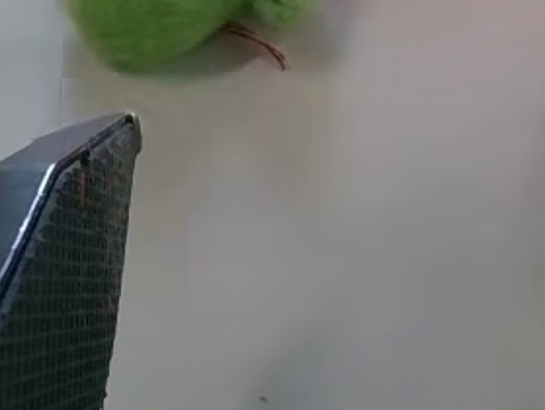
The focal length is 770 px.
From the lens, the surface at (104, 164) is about 0.089 m away.
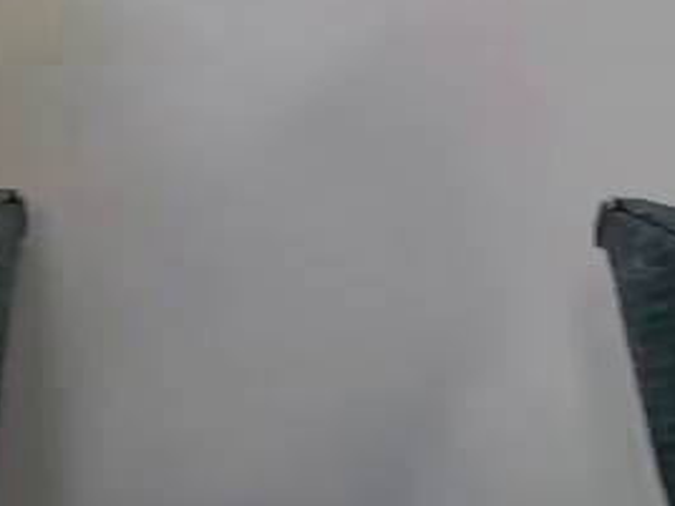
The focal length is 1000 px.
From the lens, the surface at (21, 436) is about 0.098 m away.
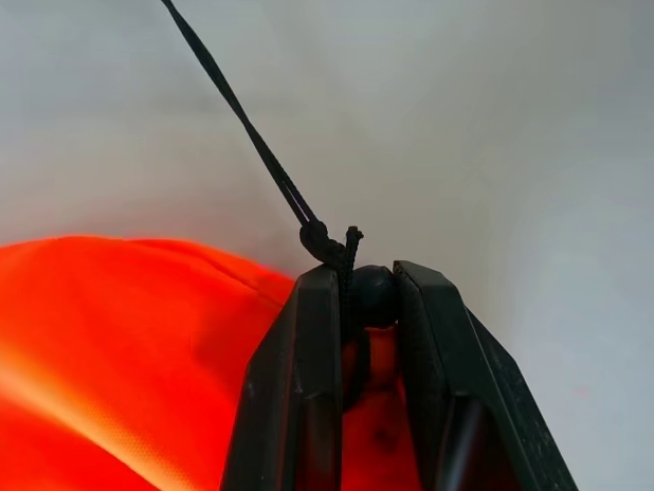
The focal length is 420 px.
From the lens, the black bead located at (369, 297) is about 0.088 m away.
